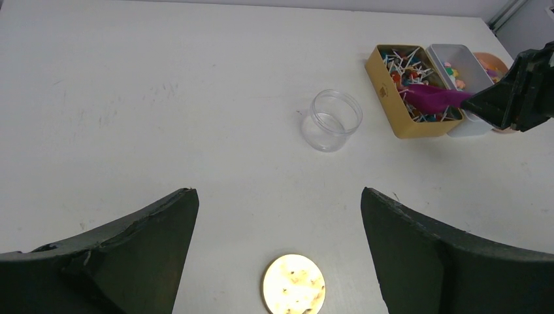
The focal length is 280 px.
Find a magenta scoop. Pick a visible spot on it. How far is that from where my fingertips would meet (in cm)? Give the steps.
Where the fingertips would meet: pixel (278, 194), depth ≈ 14.9 cm
Magenta scoop: pixel (432, 98), depth ≈ 48.0 cm
Ahead = object depth − fingertip depth = 48.0 − 14.9 = 33.1 cm
Right of the fingertips ≈ 26.0 cm
Down from the fingertips ≈ -12.3 cm
Straight-line distance = √(ahead² + right² + down²) = √(33.1² + 26.0² + (-12.3)²) = 43.9 cm
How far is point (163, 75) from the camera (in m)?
0.490
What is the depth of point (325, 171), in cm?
45.7
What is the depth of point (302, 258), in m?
0.379
